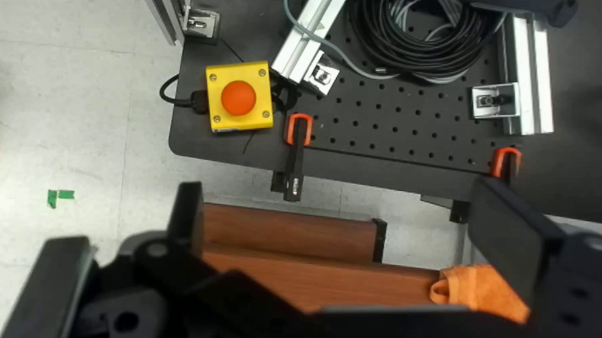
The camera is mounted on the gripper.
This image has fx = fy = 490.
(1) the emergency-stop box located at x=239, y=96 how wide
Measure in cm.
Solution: Looks like 7.3 cm.
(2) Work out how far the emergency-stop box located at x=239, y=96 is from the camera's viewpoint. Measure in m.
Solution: It's about 0.539 m away.
